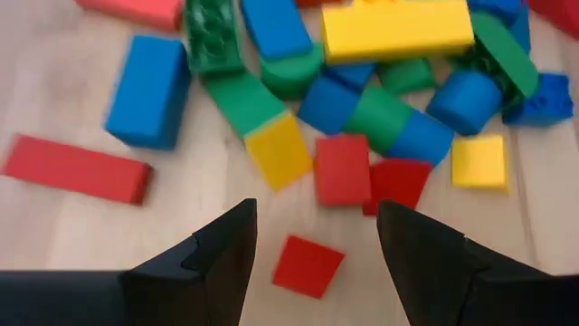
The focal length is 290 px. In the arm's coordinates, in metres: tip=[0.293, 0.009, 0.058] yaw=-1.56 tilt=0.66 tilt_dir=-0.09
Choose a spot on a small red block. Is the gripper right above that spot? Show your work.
Small red block: at (308, 265)
Spot straight below the gripper: (300, 232)
Offset right in the picture: about 0.004 m
Offset up in the picture: about -0.019 m
Picture right, in the arm's axes = (cos(yaw), sin(yaw)) = (cos(-1.56), sin(-1.56)) = (0.011, -1.000)
Picture up, in the arm's axes = (-sin(yaw), cos(yaw)) = (1.000, 0.011)
Move = offset right * picture right + offset up * picture up = 0.004 * (0.011, -1.000) + (-0.019) * (1.000, 0.011) = (-0.019, -0.004) m
Goal = tip + move = (0.293, 0.009) + (-0.019, -0.004) = (0.274, 0.005) m
Length of the move = sqrt((-0.019)^2 + (-0.004)^2) = 0.019 m
Lined up (within 0.02 m)? 0.019 < 0.02, so yes
